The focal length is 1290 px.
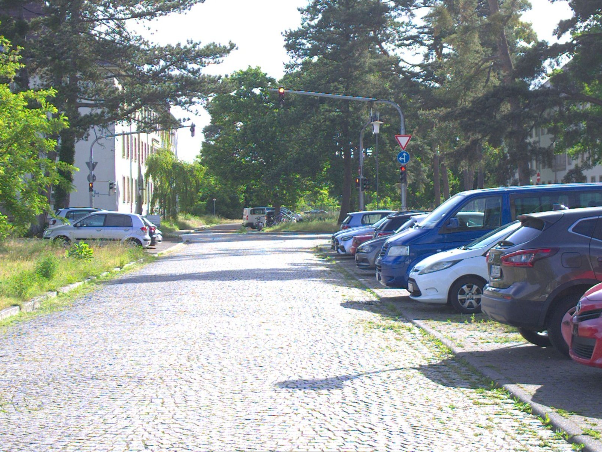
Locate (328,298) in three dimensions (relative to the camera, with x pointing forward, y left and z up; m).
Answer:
(22.80, -0.49, -1.28)

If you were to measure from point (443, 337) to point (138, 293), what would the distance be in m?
9.10

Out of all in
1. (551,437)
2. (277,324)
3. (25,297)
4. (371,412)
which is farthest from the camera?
(25,297)

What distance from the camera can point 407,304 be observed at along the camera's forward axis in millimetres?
21566

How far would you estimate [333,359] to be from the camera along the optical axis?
13.1m

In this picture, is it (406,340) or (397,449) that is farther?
(406,340)

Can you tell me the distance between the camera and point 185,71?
65826 mm

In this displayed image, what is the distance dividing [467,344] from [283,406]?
535 centimetres

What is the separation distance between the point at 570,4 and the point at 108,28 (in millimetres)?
31306

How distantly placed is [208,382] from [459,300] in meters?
9.19

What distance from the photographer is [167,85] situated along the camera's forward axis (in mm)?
61071

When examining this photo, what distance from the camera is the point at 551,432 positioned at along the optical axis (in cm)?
956

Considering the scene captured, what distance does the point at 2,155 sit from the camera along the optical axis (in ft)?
141

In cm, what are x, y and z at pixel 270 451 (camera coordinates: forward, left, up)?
(821, 19, -142)

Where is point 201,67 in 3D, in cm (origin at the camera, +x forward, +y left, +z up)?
(6742, 520, 825)

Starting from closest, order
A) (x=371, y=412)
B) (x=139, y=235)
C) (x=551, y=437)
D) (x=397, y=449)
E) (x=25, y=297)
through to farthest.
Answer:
(x=397, y=449)
(x=551, y=437)
(x=371, y=412)
(x=25, y=297)
(x=139, y=235)

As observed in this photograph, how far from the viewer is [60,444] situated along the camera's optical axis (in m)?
8.55

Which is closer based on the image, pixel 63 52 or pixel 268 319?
pixel 268 319

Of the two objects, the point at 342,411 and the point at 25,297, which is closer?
the point at 342,411

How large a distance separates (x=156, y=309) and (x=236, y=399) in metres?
9.53

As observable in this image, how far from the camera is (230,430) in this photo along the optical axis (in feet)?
29.7

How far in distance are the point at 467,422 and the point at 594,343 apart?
2.21 meters

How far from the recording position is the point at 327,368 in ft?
40.3
